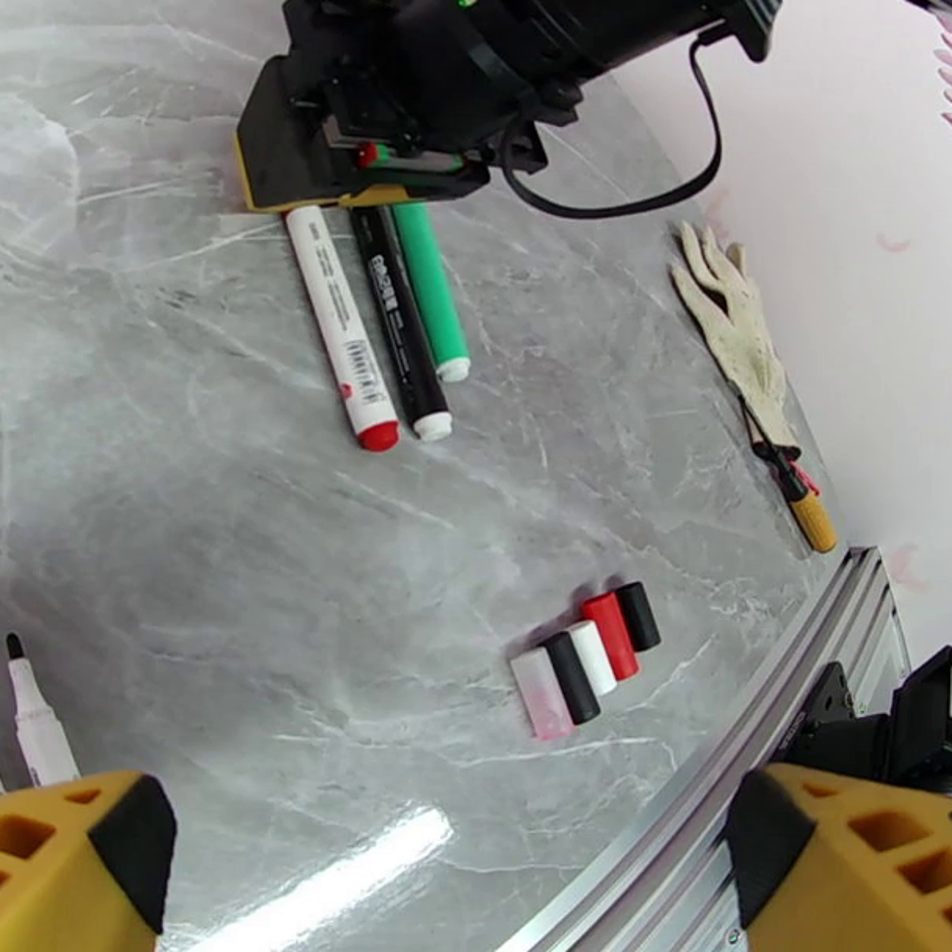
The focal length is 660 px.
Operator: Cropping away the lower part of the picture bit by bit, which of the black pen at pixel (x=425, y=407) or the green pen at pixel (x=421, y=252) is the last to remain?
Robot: The green pen
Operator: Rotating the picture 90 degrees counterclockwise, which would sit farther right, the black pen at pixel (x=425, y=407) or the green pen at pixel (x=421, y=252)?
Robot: The black pen
